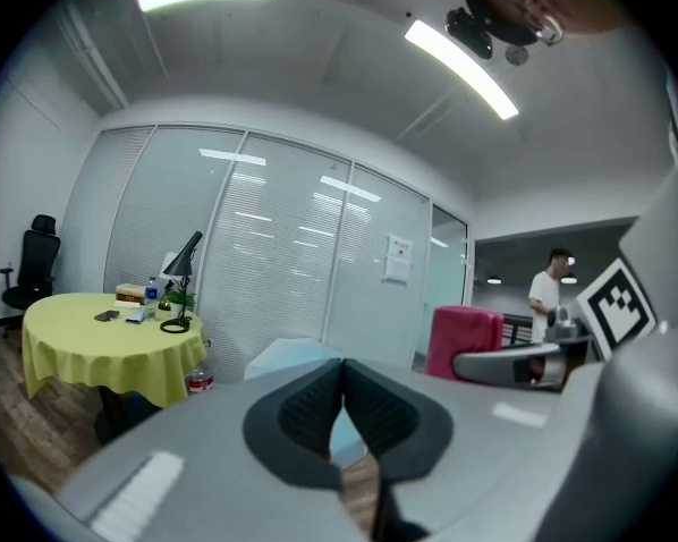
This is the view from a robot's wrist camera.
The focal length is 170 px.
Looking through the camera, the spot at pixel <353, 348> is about 1.55 meters away.
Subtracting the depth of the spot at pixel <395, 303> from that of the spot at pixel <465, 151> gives 0.48 meters.
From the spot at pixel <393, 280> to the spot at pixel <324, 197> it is 1.06 meters.
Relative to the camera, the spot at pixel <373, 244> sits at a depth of 1.64 meters.
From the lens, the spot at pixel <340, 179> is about 1.55 meters away.
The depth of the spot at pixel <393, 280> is 1.71 meters.
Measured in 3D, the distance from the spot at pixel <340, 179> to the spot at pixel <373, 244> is 0.71 meters.
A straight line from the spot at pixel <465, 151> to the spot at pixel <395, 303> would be 2.89 meters long.
